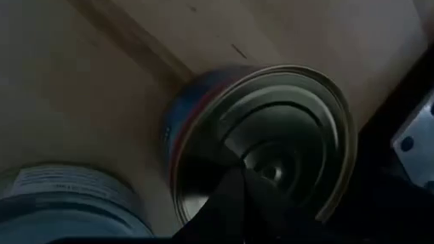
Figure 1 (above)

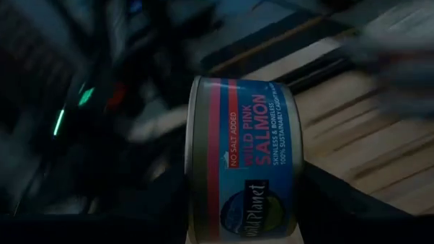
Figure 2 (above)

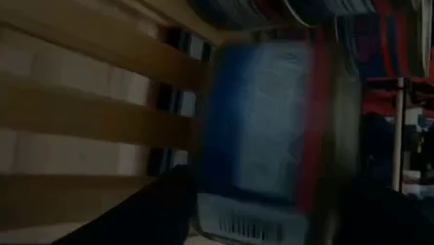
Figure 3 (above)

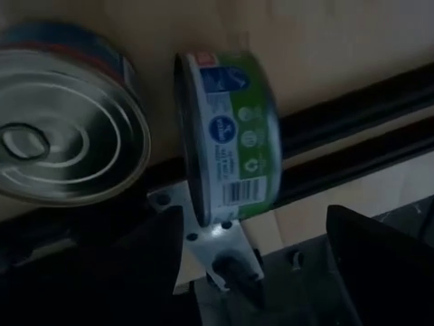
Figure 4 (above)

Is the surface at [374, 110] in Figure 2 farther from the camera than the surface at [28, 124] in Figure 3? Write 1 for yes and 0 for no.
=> 1
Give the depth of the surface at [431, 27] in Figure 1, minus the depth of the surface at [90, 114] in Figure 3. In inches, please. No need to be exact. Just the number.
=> 3
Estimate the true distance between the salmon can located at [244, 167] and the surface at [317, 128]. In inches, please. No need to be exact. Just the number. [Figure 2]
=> 8
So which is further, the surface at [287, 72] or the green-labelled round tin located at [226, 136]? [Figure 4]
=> surface at [287, 72]
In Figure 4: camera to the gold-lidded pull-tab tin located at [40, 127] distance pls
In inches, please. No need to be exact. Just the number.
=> 5
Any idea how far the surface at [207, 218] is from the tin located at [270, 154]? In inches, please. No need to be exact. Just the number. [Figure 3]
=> 1
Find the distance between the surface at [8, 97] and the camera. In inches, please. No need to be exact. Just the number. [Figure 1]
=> 4
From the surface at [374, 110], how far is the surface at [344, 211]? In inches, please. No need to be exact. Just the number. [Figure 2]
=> 9
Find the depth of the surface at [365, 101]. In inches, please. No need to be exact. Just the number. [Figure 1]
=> 7
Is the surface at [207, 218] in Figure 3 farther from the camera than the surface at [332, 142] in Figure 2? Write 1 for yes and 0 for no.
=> 0
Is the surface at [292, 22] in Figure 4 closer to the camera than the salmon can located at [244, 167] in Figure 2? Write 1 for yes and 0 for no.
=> 0
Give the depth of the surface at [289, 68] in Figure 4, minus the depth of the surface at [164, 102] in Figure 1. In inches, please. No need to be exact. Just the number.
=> 2
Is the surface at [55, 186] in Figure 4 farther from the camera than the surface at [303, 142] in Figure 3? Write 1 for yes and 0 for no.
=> 1
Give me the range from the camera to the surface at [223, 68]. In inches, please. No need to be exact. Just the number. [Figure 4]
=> 5
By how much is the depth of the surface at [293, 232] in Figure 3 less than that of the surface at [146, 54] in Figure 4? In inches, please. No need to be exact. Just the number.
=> 3
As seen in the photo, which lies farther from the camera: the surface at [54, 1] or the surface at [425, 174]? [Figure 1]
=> surface at [425, 174]
